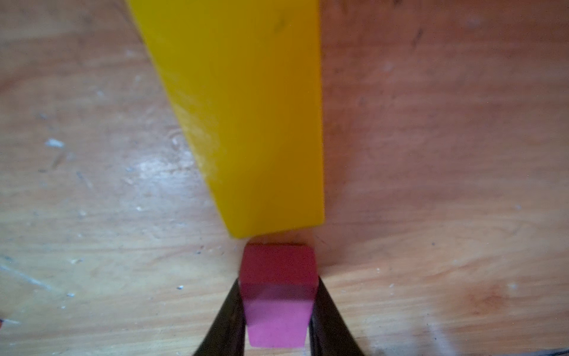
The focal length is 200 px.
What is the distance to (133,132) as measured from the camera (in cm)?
5.5

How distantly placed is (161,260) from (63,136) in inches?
2.19

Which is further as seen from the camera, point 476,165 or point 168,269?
point 168,269

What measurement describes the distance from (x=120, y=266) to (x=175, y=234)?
3.4 cm

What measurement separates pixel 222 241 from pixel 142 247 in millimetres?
33

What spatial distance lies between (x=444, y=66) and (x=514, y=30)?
0.01 metres

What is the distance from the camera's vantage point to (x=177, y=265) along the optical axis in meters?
0.09

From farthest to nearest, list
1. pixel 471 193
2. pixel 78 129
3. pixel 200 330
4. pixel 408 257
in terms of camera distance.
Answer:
1. pixel 200 330
2. pixel 408 257
3. pixel 471 193
4. pixel 78 129

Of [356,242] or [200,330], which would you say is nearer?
[356,242]

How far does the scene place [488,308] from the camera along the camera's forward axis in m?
0.13

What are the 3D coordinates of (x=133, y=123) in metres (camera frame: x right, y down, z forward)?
(-0.039, -0.013, 0.054)

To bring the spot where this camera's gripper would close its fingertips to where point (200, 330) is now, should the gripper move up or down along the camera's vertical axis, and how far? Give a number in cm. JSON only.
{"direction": "down", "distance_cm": 4.2}

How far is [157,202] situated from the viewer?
0.226 feet

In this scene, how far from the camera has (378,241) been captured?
8.7 centimetres

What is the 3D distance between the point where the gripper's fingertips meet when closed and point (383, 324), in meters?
0.10

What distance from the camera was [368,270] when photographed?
0.10 metres

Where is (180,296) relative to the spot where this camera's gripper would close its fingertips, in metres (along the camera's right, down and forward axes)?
(-0.051, 0.008, 0.008)

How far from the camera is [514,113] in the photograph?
0.06 metres

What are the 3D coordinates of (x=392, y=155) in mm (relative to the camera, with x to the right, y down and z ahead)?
(36, -6, 63)

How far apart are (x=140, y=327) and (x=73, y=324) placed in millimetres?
35

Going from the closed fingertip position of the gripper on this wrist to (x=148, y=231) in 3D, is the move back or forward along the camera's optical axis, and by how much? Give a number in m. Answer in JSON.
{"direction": "back", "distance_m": 0.019}

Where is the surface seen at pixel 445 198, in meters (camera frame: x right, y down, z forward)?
(0.063, 0.009, 0.075)

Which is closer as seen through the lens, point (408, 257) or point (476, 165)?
point (476, 165)

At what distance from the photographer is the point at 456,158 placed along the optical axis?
66mm

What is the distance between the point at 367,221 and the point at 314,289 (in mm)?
32

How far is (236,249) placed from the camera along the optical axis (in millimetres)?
85

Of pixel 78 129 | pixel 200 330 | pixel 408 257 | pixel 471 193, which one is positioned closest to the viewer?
pixel 78 129
